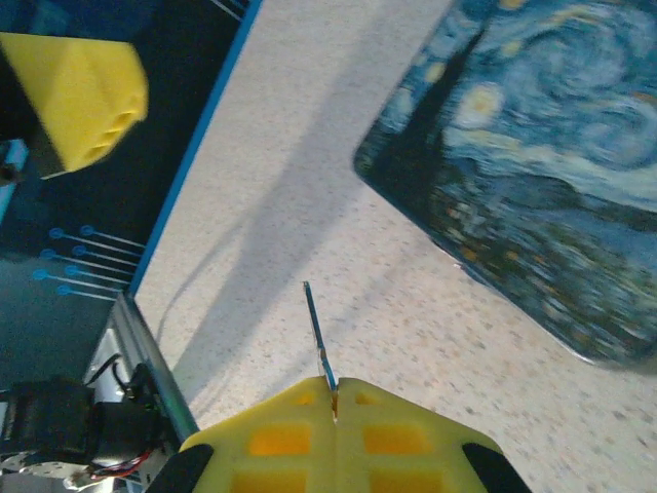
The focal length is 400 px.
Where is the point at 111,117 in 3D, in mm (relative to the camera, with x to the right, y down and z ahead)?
(-90, -55, 163)

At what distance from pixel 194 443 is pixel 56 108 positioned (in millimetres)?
164

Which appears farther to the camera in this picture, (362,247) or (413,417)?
(362,247)

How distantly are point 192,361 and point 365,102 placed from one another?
0.34 metres

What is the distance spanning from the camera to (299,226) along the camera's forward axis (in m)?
0.39

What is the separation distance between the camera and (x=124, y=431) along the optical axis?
43.3cm

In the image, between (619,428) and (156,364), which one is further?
(156,364)

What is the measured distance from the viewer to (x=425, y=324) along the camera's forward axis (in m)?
0.26

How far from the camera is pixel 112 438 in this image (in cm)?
42.3

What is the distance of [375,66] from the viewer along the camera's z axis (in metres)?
0.37

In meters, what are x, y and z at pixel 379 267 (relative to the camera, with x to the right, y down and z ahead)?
(0.037, 0.013, 0.301)

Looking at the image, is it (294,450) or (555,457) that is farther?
(555,457)

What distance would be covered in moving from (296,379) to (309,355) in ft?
0.08

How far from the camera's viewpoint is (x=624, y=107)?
5.54 inches

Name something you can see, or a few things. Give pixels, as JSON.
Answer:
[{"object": "key", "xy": [316, 334]}]

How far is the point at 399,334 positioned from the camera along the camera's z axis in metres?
0.27

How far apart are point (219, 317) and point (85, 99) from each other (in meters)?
0.32

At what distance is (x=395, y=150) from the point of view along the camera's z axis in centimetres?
21.7
